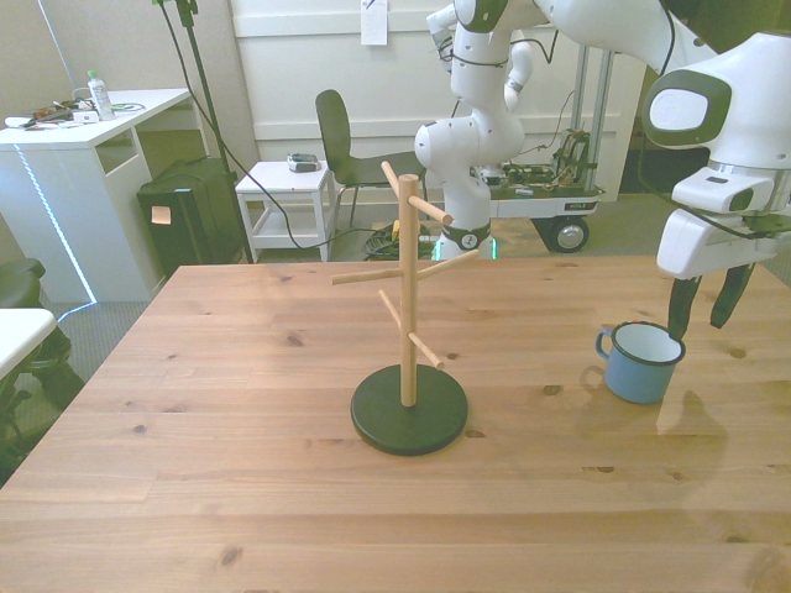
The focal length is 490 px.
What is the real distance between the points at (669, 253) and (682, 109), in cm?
16.6
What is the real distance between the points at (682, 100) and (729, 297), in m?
0.265
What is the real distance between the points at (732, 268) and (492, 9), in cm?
52.3
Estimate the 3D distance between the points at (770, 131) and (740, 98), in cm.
4.7
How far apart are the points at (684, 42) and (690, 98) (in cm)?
17.3
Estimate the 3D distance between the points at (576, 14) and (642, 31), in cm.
9.7
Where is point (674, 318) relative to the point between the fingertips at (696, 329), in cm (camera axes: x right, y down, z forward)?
-4.6, -1.6, -2.9
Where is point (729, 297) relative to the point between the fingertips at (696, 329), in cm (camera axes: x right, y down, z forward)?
4.0, -4.3, -0.6
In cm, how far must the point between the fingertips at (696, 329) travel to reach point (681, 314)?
6.4
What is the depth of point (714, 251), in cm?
56.1
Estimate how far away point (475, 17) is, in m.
0.786
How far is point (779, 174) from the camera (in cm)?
51.8
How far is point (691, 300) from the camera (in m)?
0.594
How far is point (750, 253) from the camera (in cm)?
59.6
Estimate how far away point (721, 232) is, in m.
0.556
